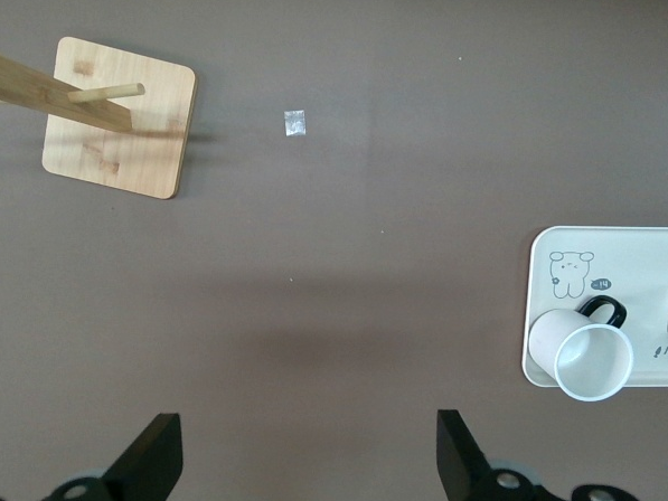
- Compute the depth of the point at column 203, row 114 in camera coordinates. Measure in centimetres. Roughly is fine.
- 53 centimetres
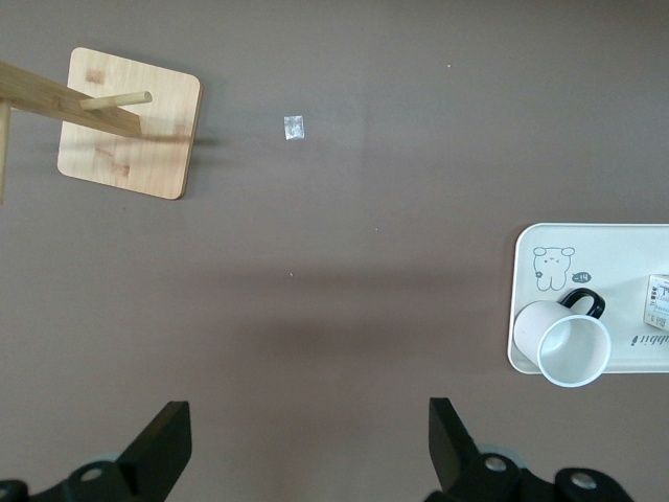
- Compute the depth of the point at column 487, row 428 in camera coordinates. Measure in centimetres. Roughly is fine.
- 61 centimetres
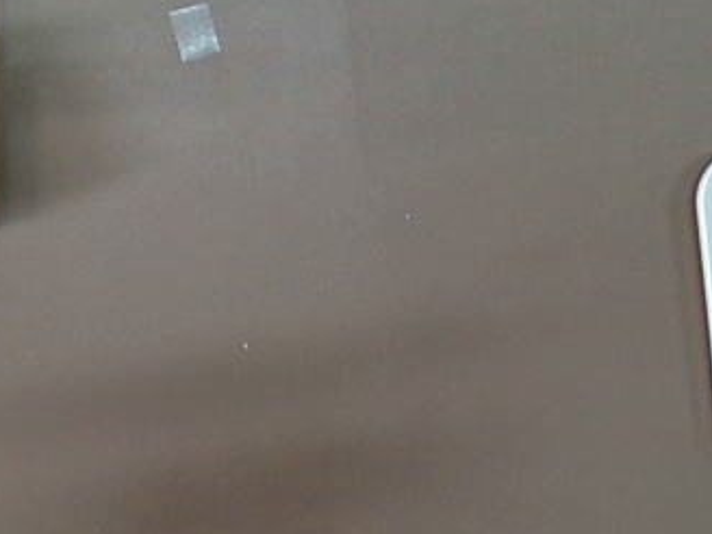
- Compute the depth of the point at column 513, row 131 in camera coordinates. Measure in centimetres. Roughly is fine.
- 55 centimetres
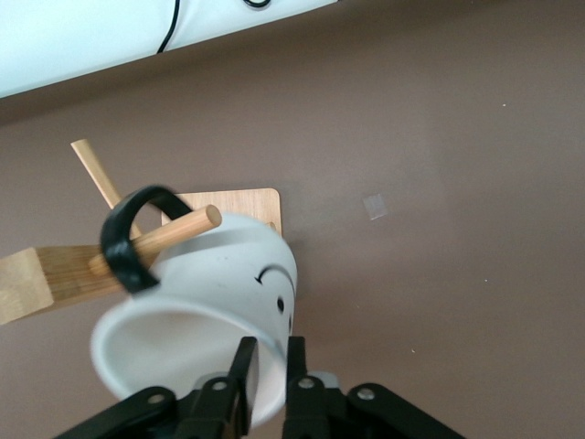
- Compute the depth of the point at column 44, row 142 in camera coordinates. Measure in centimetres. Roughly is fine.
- 50 centimetres
